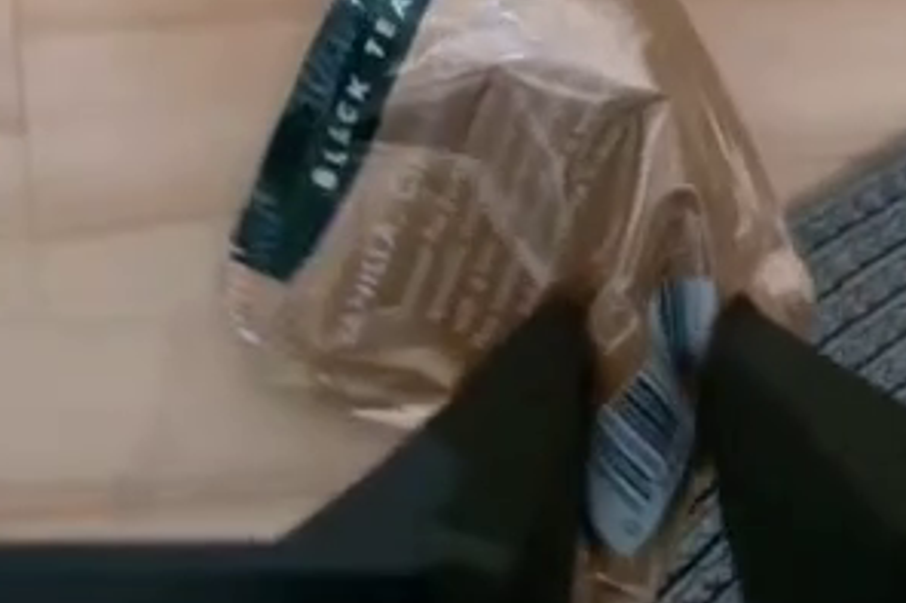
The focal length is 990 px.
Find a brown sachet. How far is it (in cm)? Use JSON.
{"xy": [509, 160], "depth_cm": 9.3}
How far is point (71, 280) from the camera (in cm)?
9.5
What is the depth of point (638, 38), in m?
0.092
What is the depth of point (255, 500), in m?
0.099
